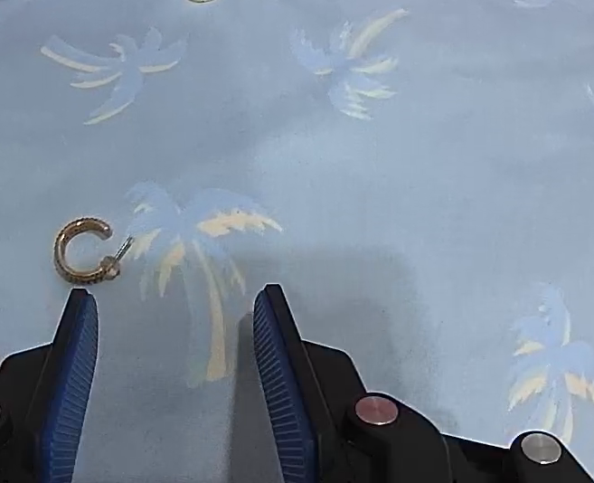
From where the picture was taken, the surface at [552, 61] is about 17.9 cm away.
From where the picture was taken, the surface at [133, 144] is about 15.8 cm away.
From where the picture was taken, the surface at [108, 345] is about 13.2 cm away.
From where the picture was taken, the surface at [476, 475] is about 8.1 cm away.
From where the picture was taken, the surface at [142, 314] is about 13.6 cm away.
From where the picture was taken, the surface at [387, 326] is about 13.7 cm away.
